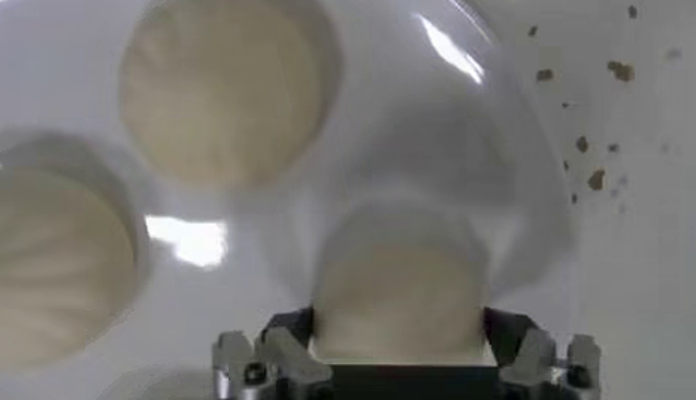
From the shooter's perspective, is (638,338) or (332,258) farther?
(638,338)

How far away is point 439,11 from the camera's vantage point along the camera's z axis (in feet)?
0.675

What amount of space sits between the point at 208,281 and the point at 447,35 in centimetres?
15.4

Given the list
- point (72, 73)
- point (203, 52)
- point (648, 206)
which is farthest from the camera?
point (648, 206)

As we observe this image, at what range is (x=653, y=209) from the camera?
250 millimetres

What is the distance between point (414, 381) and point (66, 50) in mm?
190

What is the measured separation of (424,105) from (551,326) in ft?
0.414

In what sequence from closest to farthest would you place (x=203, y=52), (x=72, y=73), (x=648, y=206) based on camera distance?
(x=203, y=52), (x=72, y=73), (x=648, y=206)

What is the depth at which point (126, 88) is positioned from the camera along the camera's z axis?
0.643ft

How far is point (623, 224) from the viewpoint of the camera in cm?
25.0

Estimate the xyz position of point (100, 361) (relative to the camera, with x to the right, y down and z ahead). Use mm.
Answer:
(-113, 74, 230)

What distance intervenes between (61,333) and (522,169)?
0.206 metres

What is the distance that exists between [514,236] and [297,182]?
107mm

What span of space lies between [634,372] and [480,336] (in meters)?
0.109

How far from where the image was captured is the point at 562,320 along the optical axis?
23.6 cm

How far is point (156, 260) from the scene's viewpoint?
227 millimetres

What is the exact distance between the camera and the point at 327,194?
0.229 meters

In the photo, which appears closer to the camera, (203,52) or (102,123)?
(203,52)

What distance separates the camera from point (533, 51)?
23.5cm

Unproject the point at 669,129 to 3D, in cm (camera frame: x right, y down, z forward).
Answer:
(16.9, -3.7, 24.5)

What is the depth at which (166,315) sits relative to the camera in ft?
0.755

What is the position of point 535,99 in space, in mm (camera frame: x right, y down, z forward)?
(94, -50, 238)

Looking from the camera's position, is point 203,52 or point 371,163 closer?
point 203,52
